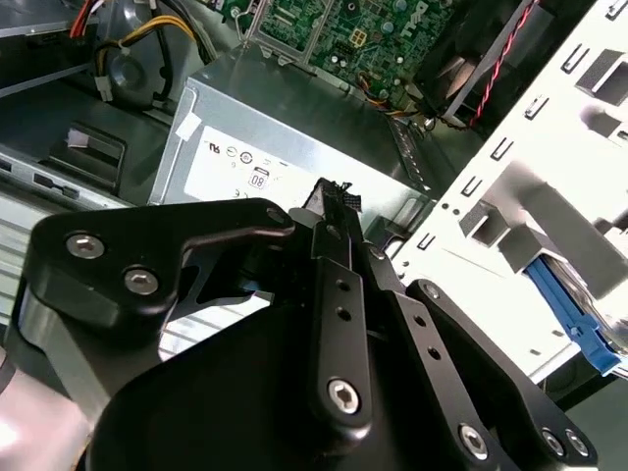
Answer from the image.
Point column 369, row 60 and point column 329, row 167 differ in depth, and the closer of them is point column 329, row 167.
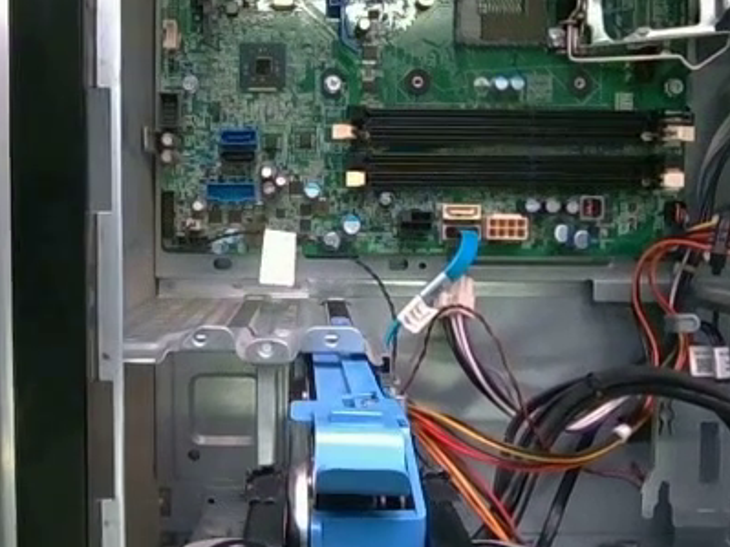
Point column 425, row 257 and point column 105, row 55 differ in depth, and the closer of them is point column 105, row 55.
